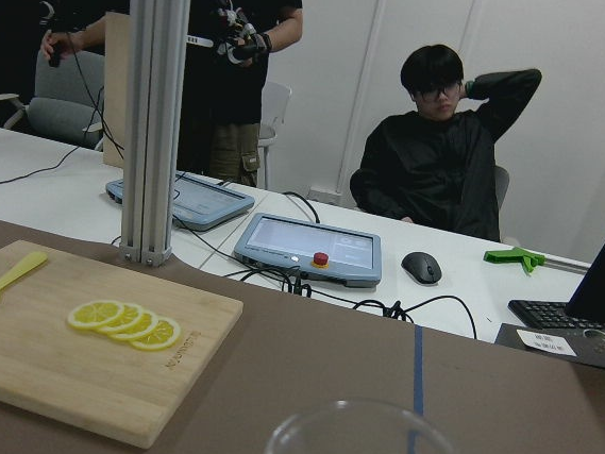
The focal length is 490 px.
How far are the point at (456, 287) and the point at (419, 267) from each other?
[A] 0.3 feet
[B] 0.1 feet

A

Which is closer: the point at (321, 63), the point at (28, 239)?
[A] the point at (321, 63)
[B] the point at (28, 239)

B

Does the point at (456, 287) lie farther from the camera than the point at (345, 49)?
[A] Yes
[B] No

B

